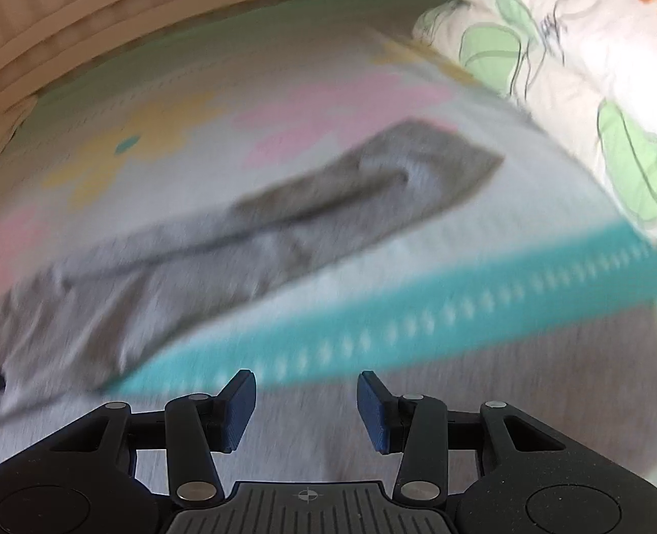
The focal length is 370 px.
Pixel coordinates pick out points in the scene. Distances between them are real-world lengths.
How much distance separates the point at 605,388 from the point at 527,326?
0.081 meters

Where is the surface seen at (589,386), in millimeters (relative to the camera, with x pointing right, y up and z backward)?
(191, -81, -218)

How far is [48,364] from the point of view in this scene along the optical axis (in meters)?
0.280

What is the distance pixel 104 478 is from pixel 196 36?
108.9cm

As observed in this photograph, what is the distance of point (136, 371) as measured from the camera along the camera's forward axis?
0.922 feet

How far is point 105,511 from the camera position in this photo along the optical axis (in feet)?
0.144

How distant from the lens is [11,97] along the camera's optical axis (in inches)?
32.15

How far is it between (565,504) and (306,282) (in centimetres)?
27.7

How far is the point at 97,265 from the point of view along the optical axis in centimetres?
34.0

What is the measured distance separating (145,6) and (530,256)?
3.846 ft

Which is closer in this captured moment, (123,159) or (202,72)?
(123,159)

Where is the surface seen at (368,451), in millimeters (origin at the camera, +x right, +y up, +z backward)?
(27, -116, -222)

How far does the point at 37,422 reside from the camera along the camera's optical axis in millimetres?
249

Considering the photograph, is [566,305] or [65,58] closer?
[566,305]

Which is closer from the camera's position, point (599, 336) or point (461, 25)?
point (599, 336)

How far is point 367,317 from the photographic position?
0.945 feet

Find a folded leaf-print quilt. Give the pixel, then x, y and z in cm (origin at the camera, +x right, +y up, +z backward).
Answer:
(591, 64), at (25.0, 19.6, -25.7)

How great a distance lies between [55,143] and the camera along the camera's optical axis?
628 millimetres
